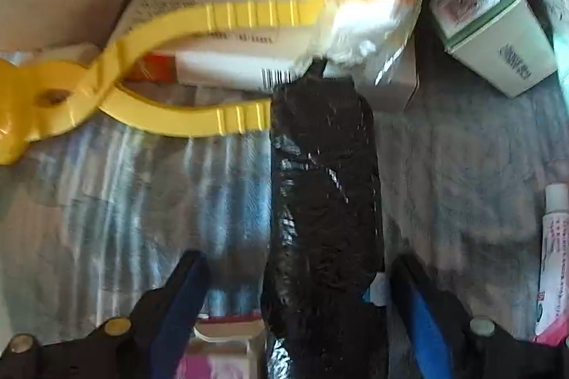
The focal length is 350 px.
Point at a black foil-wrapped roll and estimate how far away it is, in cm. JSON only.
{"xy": [327, 362], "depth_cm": 8.4}
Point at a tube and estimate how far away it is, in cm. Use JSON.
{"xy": [554, 293], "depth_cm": 10.6}
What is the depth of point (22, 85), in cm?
11.6
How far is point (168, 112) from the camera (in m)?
0.130
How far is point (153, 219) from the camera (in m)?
0.126
